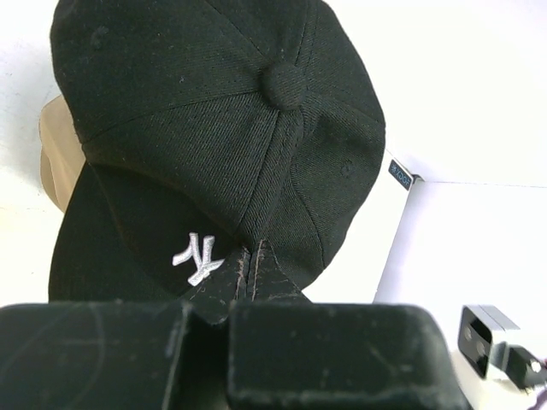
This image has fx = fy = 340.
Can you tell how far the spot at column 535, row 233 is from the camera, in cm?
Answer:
66.7
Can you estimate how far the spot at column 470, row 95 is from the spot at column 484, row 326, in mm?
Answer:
425
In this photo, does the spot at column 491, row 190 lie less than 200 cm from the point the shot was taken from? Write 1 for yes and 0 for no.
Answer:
1
